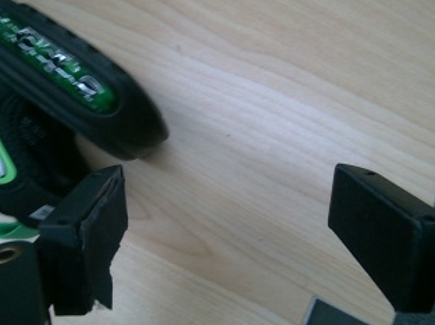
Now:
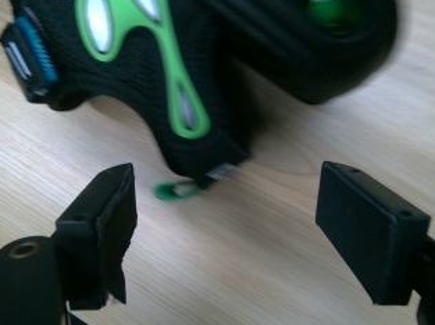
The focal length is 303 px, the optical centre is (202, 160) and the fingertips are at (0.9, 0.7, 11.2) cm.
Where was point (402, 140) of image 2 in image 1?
[216, 190]
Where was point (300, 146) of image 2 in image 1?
[137, 195]
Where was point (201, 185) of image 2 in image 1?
[30, 224]
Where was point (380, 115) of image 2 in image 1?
[199, 170]
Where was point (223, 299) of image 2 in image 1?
out of view
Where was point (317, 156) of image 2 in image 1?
[150, 203]
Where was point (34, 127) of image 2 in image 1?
out of view
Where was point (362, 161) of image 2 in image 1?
[185, 207]
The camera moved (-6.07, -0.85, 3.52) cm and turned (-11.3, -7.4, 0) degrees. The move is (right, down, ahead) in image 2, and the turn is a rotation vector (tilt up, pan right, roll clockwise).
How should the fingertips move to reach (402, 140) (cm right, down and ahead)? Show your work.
In image 1: (216, 190)
Lens distortion: small
With the camera's turn undone = (216, 190) rotated by (11.3, 7.4, 0) degrees = (256, 130)
Shift in x = 256 - 402 = -146 px
Pixels from centre = 256 - 202 = 54 px
Depth = (focal length · move right - pixels from centre · move ahead) / shift = (303 · (-6.07) - 54 · 3.52) / (-146) = (-1839.21 - 190.08) / (-146) = -2029.29 / (-146) = 13.9 cm
Right of the camera = (x - centre x) · depth / focal length = (402 - 202) · 13.9 / 303 = 9.2 cm
Down from the camera = (y - centre y) · depth / focal length = (140 - 160) · 13.9 / 303 = -0.9 cm
Offset = (right, down, depth) - fingertips = (9.2, -0.9, 13.9) - (0.9, 0.7, 11.2) = (8.3, -1.6, 2.7) cm
Between the fingers? no
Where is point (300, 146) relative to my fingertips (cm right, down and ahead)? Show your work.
In image 1: (137, 195)
Lens distortion: small
With the camera's turn undone = (137, 195) rotated by (11.3, 7.4, 0) degrees = (177, 135)
Shift in x = 177 - 300 = -123 px
Pixels from centre = 177 - 202 = -25 px
Depth = (focal length · move right - pixels from centre · move ahead) / shift = (303 · (-6.07) - (-25) · 3.52) / (-123) = (-1839.21 - (-88)) / (-123) = -1751.21 / (-123) = 14.2 cm
Right of the camera = (x - centre x) · depth / focal length = (300 - 202) · 14.2 / 303 = 4.6 cm
Down from the camera = (y - centre y) · depth / focal length = (146 - 160) · 14.2 / 303 = -0.7 cm
Offset = (right, down, depth) - fingertips = (4.6, -0.7, 14.2) - (0.9, 0.7, 11.2) = (3.7, -1.4, 3.0) cm
Between the fingers? no
